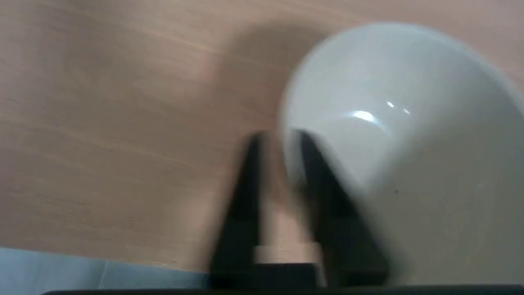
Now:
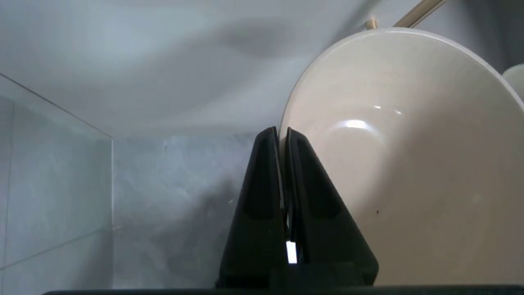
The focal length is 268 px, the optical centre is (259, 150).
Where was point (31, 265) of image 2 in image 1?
out of view
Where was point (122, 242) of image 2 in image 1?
out of view
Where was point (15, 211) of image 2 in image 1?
out of view
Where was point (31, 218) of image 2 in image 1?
out of view
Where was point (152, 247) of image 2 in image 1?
out of view
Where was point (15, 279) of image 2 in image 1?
out of view
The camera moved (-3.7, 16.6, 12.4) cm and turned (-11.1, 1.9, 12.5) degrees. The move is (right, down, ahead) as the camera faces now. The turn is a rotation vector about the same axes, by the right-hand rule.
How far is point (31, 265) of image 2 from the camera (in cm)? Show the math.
Match in image 1: out of view, so can't triangulate
Depth ~ 37.1 cm
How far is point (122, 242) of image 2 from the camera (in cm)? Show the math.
Match in image 1: out of view, so can't triangulate
Depth ~ 67.2 cm
